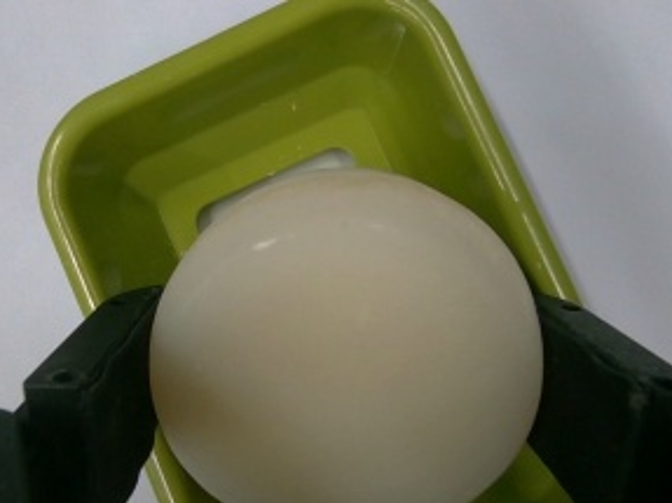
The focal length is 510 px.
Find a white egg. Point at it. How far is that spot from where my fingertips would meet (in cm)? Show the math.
Where the fingertips would meet: pixel (325, 310), depth ≈ 11.2 cm
White egg: pixel (345, 335), depth ≈ 6.8 cm
Ahead = object depth − fingertip depth = 6.8 − 11.2 = -4.4 cm
Right of the fingertips ≈ -0.1 cm
Down from the fingertips ≈ 0.1 cm
Distance = √(ahead² + right² + down²) = √((-4.4)² + (-0.1)² + 0.1²) = 4.4 cm
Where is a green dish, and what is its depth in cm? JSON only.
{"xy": [331, 83], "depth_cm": 12.0}
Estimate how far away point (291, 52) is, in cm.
10.9
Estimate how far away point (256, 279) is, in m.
0.07
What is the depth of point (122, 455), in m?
0.07
